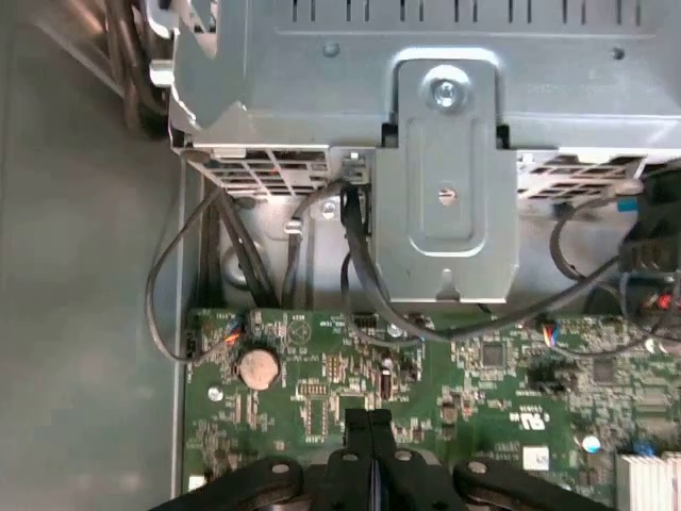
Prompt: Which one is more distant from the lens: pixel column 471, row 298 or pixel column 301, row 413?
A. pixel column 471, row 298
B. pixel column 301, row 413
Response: B

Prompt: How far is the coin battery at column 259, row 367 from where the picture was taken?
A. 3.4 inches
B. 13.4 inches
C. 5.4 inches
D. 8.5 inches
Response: D

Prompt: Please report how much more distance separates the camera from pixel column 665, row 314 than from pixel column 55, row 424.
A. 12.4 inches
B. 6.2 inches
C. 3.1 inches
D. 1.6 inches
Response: C

